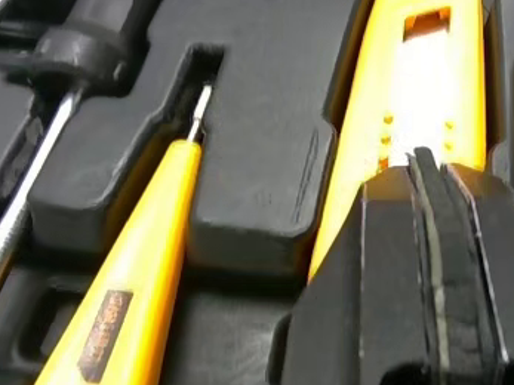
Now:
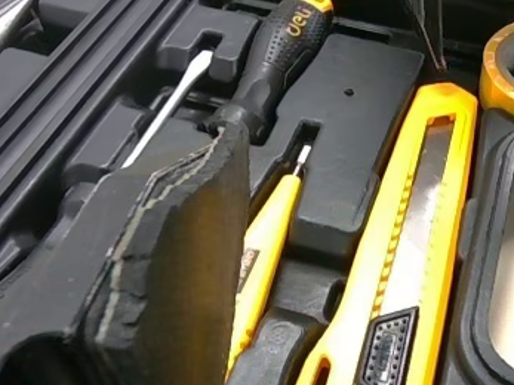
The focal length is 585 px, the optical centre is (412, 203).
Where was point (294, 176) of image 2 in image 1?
[189, 143]
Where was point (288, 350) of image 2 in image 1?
out of view
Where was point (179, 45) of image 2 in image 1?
out of view
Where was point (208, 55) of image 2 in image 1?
out of view
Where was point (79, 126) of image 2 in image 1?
out of view
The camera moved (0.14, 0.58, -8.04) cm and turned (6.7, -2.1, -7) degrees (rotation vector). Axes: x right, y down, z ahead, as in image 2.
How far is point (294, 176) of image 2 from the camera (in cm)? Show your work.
Same point in image 1: (189, 143)
Lens distortion: small
Without the rotation = (189, 143) rotated by (-6.7, 2.1, 7) degrees = (219, 187)
Shift in x = 219 - 294 = -75 px
Pixels from centre = 219 - 412 = -193 px
Depth = (focal length * move right - pixels from centre * move ahead) / shift = (585 * 0.14 - (-193) * (-8.04)) / (-75) = (81.9 - 1551.72) / (-75) = -1469.82 / (-75) = 19.6 cm
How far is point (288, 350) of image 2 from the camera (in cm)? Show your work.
Same point in image 1: out of view, so can't triangulate
Estimated depth: about 15.4 cm
